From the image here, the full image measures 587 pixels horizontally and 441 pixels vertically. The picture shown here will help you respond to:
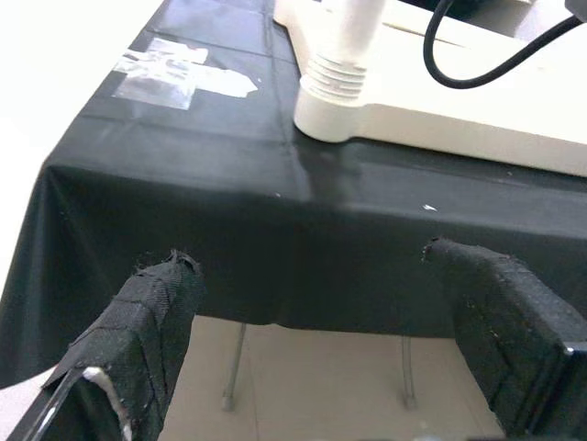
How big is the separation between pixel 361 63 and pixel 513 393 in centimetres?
26.4

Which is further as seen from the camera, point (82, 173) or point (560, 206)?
point (560, 206)

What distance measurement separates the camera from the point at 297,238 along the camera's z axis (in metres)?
0.254

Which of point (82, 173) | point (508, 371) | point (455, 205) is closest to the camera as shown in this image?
point (508, 371)

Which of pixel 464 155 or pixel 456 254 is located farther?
pixel 464 155

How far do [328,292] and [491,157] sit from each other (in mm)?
229

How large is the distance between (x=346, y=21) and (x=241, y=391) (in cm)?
70.7

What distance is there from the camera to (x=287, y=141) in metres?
0.302

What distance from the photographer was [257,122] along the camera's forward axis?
1.025 feet

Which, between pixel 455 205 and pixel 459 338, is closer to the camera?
pixel 459 338

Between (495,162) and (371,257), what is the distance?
204 mm

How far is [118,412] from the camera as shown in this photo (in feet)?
0.211

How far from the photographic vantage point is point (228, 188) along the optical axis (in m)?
0.240

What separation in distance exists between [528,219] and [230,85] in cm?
28.7

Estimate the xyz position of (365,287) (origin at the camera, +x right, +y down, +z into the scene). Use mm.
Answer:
(53, 51, 288)

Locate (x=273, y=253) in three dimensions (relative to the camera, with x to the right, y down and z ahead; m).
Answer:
(-0.016, 0.022, 0.259)

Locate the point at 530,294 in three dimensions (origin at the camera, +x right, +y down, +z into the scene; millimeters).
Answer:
(45, 14, 71)

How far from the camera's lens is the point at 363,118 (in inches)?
12.64

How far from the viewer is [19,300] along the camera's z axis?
22.4 centimetres

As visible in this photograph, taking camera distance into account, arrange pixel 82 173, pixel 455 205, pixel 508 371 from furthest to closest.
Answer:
pixel 455 205 > pixel 82 173 > pixel 508 371

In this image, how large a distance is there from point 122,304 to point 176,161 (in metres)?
0.188

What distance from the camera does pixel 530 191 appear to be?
349 mm

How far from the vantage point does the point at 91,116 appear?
0.259 m
